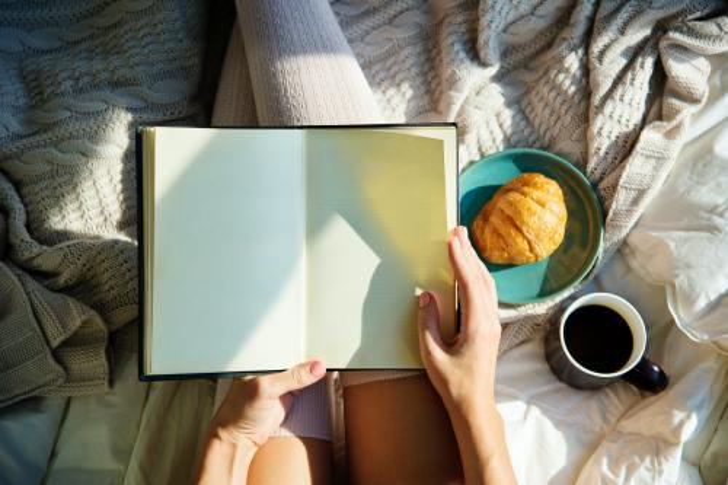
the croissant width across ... 0.104 meters
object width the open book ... 0.280 meters
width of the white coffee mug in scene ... 0.126 meters
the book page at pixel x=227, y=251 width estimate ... 0.129 meters
